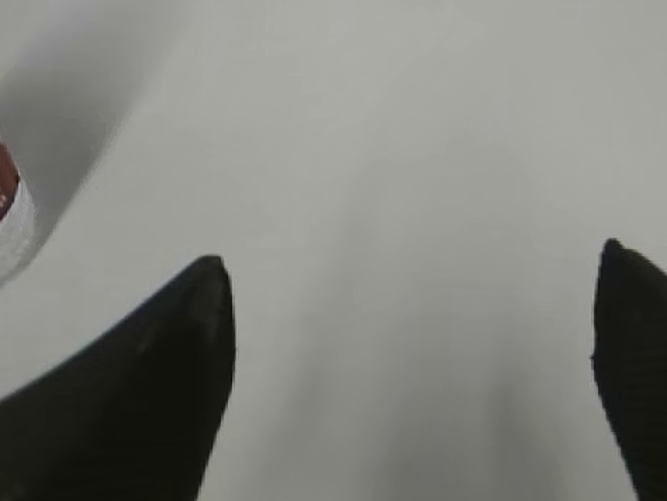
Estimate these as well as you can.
Looking down the gripper's axis, the fingertips are behind the bottle at (2, 213) by five inches.
For the fingers to line up with the bottle at (2, 213), the hand should shift six inches left.
